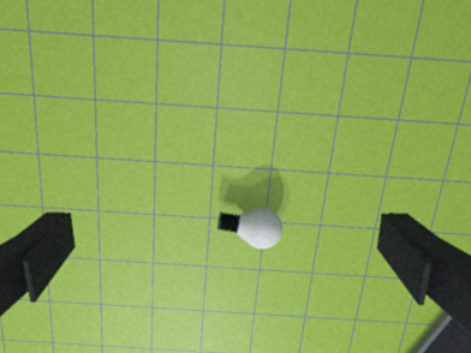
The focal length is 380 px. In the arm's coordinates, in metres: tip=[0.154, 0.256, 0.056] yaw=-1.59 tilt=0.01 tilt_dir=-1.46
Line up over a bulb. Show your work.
Bulb: pixel (254, 226)
Where the gripper would land: (222, 152)
Offset right in the picture ≈ 0.019 m
Offset up in the picture ≈ -0.039 m
Picture right, in the arm's axes = (cos(yaw), sin(yaw)) = (cos(-1.59), sin(-1.59)) = (-0.019, -1.000)
Picture up, in the arm's axes = (-sin(yaw), cos(yaw)) = (1.000, -0.019)
Move = offset right × picture right + offset up × picture up = 0.019 × (-0.019, -1.000) + (-0.039) × (1.000, -0.019) = (-0.039, -0.018) m
New position = tip + move = (0.154, 0.256) + (-0.039, -0.018) = (0.115, 0.238) m
Distance to move = √((-0.039)² + (-0.018)²) = 0.043 m
Lined up already (within 0.02 m)? 0.043 ≥ 0.02, so no
